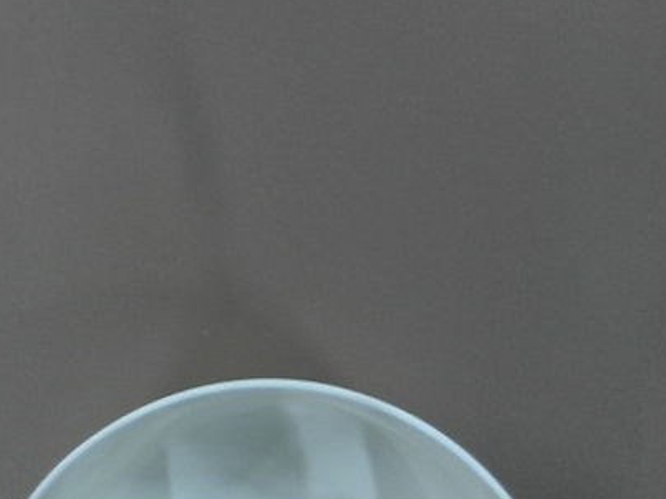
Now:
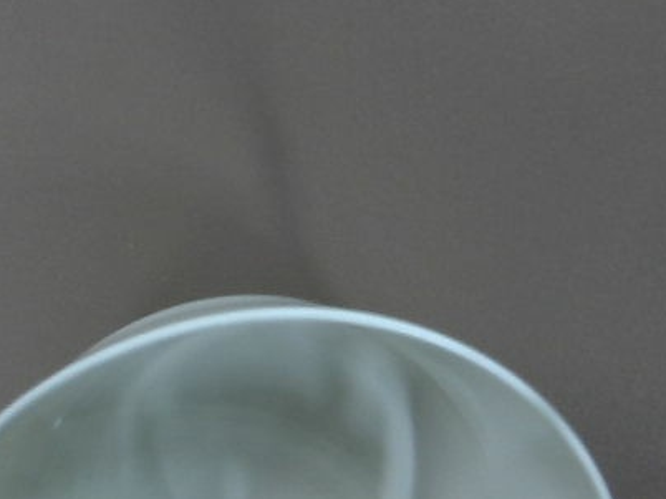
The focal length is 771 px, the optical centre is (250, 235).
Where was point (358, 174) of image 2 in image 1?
[388, 268]
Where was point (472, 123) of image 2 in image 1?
[486, 226]
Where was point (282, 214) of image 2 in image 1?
[322, 301]
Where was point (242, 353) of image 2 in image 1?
[288, 422]
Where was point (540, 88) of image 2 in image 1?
[544, 197]
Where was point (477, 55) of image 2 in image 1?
[491, 169]
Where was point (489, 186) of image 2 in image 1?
[500, 280]
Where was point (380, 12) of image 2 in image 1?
[408, 131]
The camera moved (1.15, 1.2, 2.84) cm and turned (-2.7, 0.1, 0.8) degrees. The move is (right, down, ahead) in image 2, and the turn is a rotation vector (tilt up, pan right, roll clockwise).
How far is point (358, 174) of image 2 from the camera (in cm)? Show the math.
Same point in image 1: (388, 268)
Lens distortion: small
Corrected for the turn = (388, 268) rotated by (2.7, -0.1, -0.8) degrees = (387, 230)
Parallax in y = 230 − 174 = 56 px
Pixels from centre = 230 − 235 = -5 px
Depth = (focal length × move down − pixels from centre × move ahead) / parallax = (771 × 1.2 − (-5) × 2.84) / 56 = (925.2 − (-14.2)) / 56 = 939.4 / 56 = 16.8 cm
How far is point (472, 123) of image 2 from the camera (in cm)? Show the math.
Same point in image 1: (486, 226)
Lens distortion: small
Corrected for the turn = (486, 226) rotated by (2.7, -0.1, -0.8) degrees = (485, 186)
Parallax in y = 186 − 123 = 63 px
Pixels from centre = 186 − 235 = -49 px
Depth = (focal length × move down − pixels from centre × move ahead) / parallax = (771 × 1.2 − (-49) × 2.84) / 63 = (925.2 − (-139.16)) / 63 = 1064.36 / 63 = 16.9 cm
